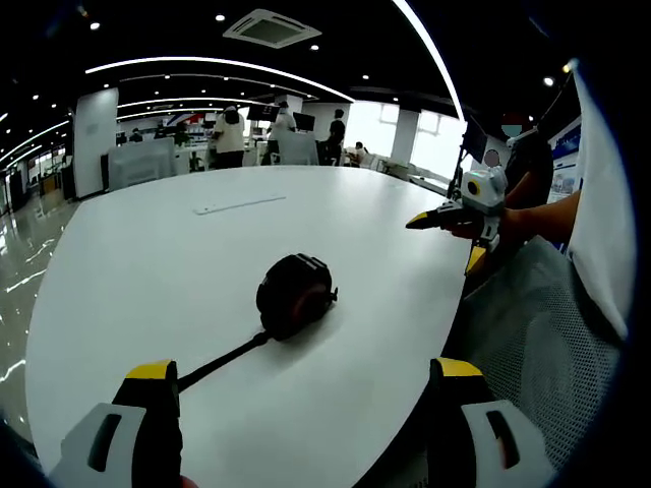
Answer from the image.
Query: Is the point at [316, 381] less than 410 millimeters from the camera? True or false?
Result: True.
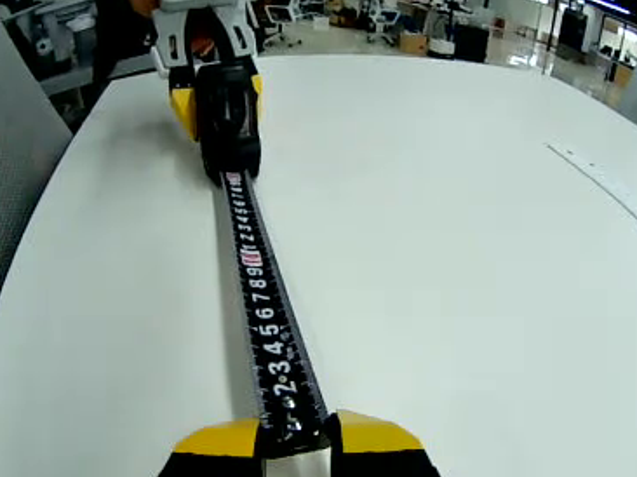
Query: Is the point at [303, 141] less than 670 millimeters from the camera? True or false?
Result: True.
